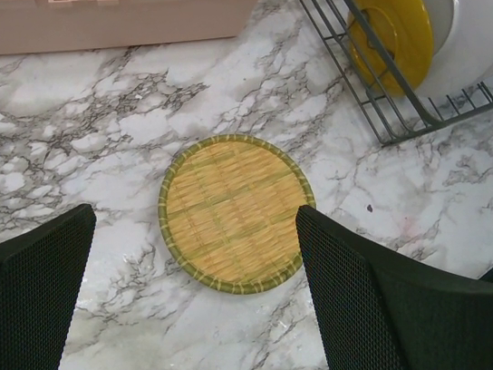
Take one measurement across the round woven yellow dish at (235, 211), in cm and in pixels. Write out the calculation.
True span ≈ 17.7 cm
Edge pixels: (217, 289), (251, 136)
Span in pixels = √((251 - 217)² + (289 - 136)²) = 157 px
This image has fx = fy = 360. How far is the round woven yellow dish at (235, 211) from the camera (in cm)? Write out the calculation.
Distance from the camera = focal length · true span / span in pixels = 360 · 17.7 / 157 = 40.6 cm
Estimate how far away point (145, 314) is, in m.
0.359
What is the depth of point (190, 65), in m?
0.469
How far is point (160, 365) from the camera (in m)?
0.345
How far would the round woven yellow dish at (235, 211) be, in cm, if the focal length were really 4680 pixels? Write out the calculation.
Distance from the camera = focal length · true span / span in pixels = 4680 · 17.7 / 157 = 527.6 cm
